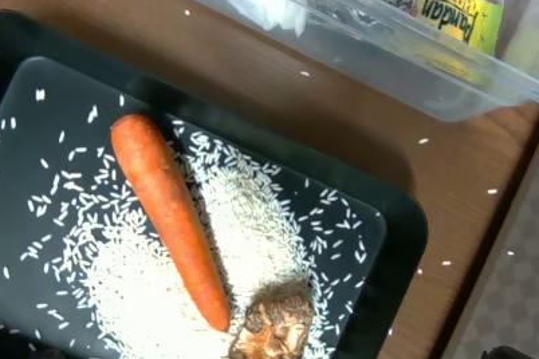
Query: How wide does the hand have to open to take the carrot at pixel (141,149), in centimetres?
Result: 2.4cm
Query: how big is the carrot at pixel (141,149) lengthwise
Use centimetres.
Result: 12.7cm
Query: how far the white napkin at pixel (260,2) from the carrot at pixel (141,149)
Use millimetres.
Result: 105mm
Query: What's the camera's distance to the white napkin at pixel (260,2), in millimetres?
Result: 242mm
